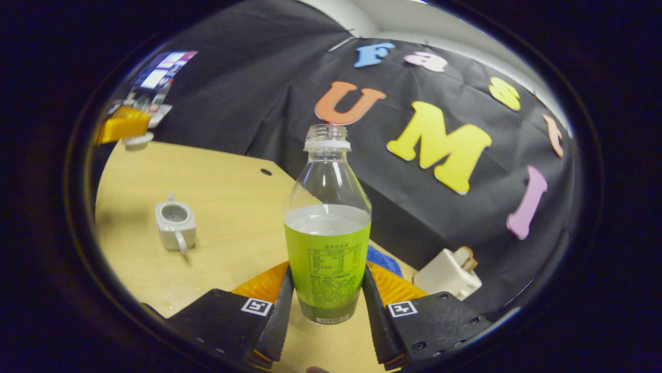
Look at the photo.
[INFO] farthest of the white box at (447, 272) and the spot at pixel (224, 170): the spot at pixel (224, 170)
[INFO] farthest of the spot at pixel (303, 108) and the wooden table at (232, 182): the spot at pixel (303, 108)
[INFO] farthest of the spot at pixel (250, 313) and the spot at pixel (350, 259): the spot at pixel (350, 259)
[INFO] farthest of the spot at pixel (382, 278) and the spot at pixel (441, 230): the spot at pixel (441, 230)
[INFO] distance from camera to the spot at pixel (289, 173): 82.9 cm
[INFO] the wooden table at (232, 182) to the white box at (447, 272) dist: 64.3 cm
